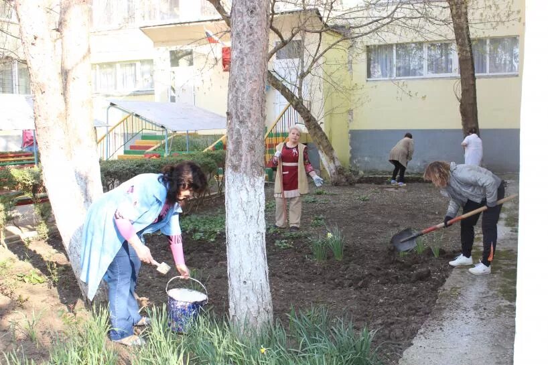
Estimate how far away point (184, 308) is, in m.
4.105
